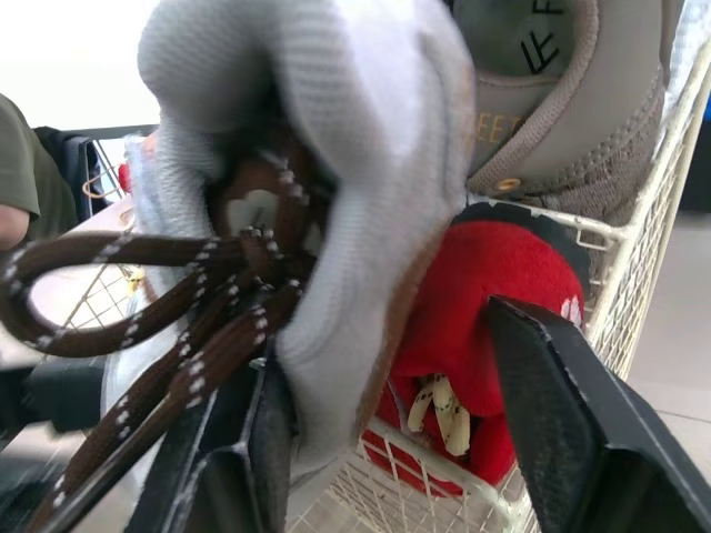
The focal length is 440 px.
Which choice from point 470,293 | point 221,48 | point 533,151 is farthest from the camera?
point 533,151

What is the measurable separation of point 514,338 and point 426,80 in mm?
47

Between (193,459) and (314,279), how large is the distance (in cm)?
2.9

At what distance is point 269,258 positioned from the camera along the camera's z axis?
0.074 metres

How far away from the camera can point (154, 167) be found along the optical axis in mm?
77

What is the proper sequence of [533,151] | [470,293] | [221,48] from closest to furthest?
[221,48] < [470,293] < [533,151]

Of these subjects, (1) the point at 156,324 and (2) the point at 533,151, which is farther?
(2) the point at 533,151

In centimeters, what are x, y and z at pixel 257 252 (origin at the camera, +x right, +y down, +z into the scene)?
(-1.7, -0.3, 7.4)

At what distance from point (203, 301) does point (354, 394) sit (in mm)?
30

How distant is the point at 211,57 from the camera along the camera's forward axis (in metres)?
0.060

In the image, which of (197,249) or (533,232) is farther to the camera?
(533,232)

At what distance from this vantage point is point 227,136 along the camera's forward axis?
74mm

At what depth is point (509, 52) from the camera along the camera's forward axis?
0.439 ft

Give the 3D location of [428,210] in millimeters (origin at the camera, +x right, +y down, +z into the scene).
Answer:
(11, -9, 67)

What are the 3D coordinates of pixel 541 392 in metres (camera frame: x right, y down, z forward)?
(0.030, 0.020, 0.070)

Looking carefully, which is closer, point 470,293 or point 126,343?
point 126,343

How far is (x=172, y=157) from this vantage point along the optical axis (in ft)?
0.248

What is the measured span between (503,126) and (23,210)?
0.940 metres

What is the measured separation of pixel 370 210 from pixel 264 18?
29 mm

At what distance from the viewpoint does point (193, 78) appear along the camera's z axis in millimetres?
62

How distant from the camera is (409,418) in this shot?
0.393ft

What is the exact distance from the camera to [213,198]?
0.080 metres

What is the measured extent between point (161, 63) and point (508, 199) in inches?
4.89
